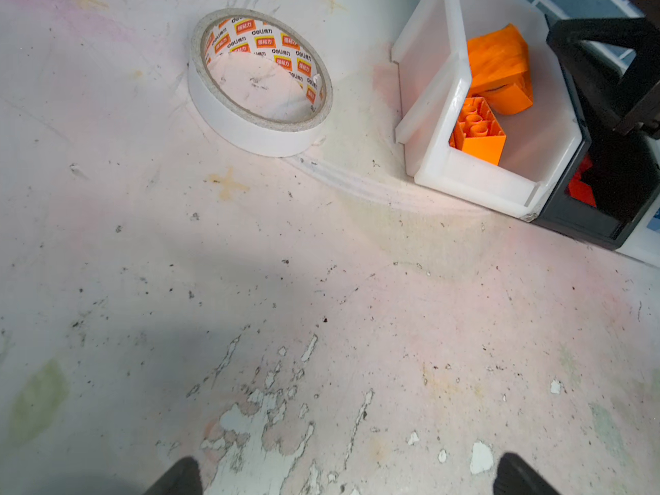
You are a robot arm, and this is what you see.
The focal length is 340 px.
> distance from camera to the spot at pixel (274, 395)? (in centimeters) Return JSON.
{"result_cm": 17.7}
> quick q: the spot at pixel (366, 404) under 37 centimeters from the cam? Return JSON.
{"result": true}
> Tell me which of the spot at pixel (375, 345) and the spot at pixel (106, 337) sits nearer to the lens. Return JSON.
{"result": "spot at pixel (106, 337)"}
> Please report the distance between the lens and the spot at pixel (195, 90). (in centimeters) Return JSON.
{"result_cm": 21.7}
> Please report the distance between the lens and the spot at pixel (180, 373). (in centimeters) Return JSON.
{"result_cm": 16.4}
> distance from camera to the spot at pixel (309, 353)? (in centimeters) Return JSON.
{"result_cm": 19.3}
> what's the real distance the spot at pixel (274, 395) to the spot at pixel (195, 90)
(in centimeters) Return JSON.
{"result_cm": 17.5}
